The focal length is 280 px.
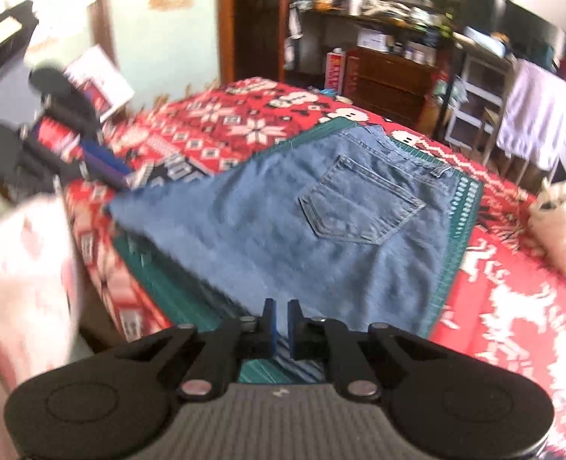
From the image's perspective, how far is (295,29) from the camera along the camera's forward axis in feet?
5.276

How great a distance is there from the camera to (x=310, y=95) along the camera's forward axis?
0.609 metres

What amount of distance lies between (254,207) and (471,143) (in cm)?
188.9

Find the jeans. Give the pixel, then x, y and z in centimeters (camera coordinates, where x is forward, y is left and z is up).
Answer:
(309, 231), at (26.6, -2.4, -0.1)

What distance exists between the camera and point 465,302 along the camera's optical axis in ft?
0.748

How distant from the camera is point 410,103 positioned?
1.536m

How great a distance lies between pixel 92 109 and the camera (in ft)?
0.607

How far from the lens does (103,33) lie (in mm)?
857

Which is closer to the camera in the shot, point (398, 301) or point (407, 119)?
point (398, 301)

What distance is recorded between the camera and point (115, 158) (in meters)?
0.186

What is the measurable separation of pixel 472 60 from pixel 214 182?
6.198 ft

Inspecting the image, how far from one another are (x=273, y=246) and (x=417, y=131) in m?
1.648

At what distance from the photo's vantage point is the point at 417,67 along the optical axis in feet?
4.510

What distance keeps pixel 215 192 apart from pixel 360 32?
1849 mm

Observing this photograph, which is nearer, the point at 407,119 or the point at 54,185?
the point at 54,185

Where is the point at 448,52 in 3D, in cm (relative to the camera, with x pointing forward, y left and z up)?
(118.3, -96.0, 103.3)

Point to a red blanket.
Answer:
[517,310]

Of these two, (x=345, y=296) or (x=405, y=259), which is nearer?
(x=345, y=296)

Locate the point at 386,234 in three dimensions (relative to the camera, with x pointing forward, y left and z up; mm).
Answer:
(261, -100, -4)
